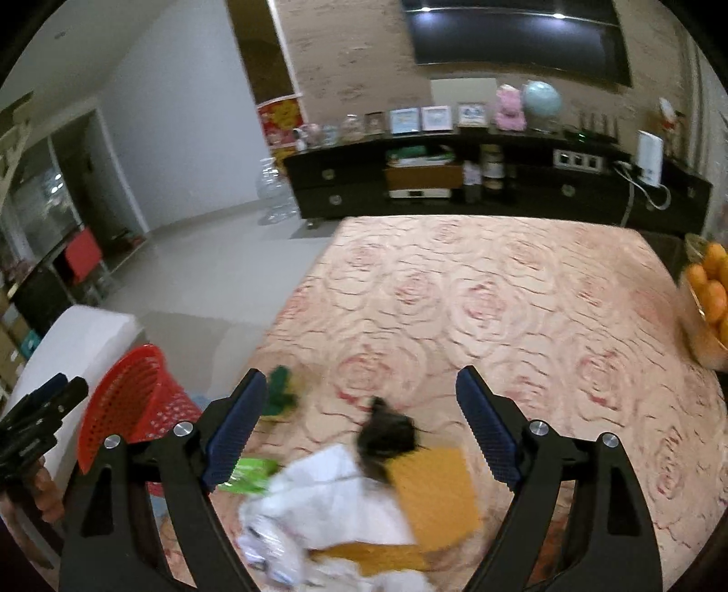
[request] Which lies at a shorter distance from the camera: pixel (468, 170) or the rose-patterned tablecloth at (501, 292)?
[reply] the rose-patterned tablecloth at (501, 292)
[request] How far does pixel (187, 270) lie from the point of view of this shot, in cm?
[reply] ~161.9 centimetres
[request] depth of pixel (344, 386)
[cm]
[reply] ~27.7 centimetres
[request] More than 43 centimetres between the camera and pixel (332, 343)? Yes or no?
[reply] no
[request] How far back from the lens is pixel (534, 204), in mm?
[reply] ~972 millimetres
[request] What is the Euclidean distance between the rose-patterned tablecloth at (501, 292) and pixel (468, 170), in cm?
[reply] ~115.7 centimetres
